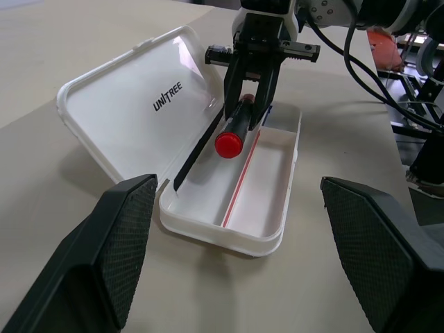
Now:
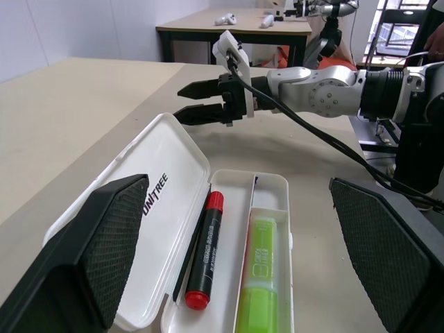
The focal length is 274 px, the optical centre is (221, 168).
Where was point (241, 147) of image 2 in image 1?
hidden
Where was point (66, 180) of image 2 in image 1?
hidden
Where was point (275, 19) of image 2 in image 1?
out of view
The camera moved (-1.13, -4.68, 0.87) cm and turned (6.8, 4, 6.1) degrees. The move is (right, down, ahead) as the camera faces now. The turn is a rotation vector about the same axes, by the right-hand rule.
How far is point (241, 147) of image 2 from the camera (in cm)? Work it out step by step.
Same point in image 1: hidden, so can't triangulate
Depth by eye ≈ 36.2 cm
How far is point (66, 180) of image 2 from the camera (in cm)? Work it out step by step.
Same point in image 1: hidden, so can't triangulate
Depth by eye ≈ 31.5 cm
